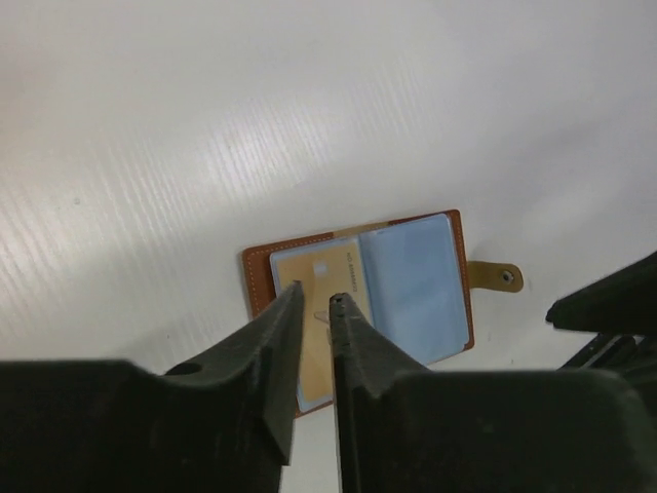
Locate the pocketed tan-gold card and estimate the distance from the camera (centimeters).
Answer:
(320,269), 23.8 centimeters

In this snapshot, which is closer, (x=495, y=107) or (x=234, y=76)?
(x=234, y=76)

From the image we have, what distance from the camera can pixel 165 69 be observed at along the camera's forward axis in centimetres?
20.8

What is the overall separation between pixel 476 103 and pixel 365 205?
133 mm

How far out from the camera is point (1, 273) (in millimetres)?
177

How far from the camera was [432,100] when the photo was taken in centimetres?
29.0

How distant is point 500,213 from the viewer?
1.055ft

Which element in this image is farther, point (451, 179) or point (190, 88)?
point (451, 179)

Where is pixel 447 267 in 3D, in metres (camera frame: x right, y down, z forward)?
(0.081, 0.011, 0.281)

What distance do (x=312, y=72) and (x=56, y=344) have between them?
202 millimetres

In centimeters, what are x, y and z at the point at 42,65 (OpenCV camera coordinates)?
(-13.4, -8.6, 18.4)

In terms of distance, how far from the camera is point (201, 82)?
21.6 centimetres

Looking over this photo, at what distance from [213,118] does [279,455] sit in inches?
7.11

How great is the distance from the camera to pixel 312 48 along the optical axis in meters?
0.247

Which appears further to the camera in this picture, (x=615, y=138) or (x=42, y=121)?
(x=615, y=138)

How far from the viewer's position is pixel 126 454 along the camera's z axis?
0.032 m

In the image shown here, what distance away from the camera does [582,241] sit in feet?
1.223

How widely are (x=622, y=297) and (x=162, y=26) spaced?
0.250 metres
